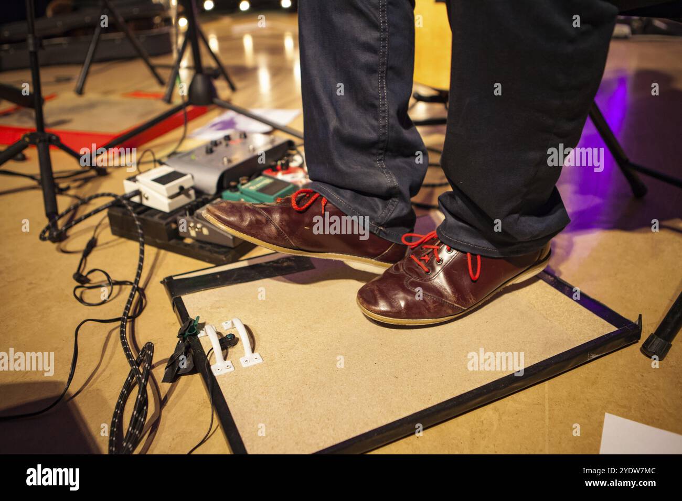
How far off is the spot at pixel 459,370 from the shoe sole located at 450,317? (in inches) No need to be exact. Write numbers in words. Three inches
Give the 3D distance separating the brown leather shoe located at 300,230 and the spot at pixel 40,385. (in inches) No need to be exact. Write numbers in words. Fifteen inches
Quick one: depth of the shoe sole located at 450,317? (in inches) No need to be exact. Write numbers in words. Thirty-two inches
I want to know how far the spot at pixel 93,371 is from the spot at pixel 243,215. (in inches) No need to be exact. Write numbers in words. Eleven inches
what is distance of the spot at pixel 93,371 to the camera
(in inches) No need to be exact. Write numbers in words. Thirty-one inches
